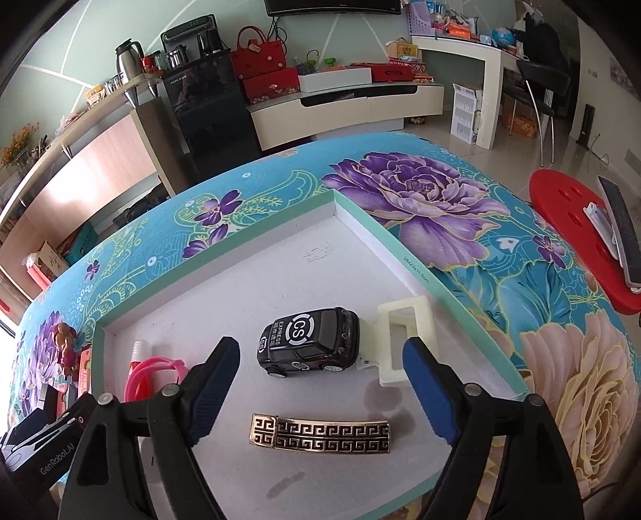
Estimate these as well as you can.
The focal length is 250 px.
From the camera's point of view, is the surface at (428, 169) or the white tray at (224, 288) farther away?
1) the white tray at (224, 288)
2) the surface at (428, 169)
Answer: 2)
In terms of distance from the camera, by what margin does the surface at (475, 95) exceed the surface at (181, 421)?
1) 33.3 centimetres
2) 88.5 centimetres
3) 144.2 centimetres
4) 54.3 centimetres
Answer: 2)
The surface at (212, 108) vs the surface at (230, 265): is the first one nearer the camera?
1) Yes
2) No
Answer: 2)
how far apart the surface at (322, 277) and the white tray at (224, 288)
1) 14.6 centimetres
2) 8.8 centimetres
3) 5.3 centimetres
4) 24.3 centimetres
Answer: 2)
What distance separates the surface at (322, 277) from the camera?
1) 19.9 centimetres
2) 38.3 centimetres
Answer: 1)
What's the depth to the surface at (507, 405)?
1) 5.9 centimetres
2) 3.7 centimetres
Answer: 1)
